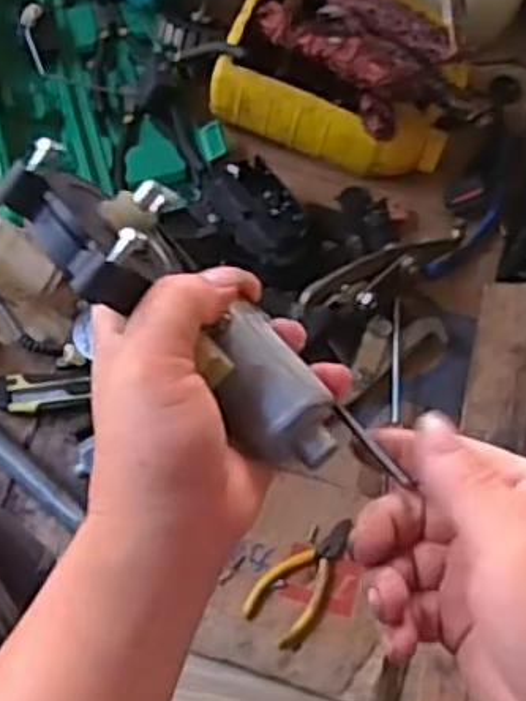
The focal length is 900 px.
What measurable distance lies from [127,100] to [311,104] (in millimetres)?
193

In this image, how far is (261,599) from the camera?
2.489 feet

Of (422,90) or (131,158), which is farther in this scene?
(131,158)

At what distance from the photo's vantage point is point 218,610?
2.474 feet

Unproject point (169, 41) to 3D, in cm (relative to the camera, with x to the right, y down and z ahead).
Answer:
(-9.2, -30.4, 88.0)

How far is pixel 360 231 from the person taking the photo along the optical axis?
0.863m

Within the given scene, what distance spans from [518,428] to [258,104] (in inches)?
14.39

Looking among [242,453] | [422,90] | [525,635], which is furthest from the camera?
[422,90]

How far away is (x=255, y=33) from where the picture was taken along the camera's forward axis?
83.2cm

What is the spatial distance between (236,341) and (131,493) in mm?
77

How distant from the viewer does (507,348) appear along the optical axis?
31.15 inches

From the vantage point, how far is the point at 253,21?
2.724ft

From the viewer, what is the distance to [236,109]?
0.832 metres

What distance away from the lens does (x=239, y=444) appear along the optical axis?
0.357 m

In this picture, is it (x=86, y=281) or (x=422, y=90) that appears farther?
(x=422, y=90)

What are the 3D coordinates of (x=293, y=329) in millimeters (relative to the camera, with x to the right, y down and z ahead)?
(13, -9, 392)

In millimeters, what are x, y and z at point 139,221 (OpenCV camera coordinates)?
(-49, -51, 357)

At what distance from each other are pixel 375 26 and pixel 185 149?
0.206 meters

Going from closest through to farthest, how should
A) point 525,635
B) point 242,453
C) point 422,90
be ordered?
point 525,635
point 242,453
point 422,90

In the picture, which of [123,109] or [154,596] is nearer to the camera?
[154,596]

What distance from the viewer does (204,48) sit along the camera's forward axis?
2.718 ft

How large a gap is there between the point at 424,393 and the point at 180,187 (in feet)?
0.986

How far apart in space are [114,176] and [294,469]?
325 millimetres
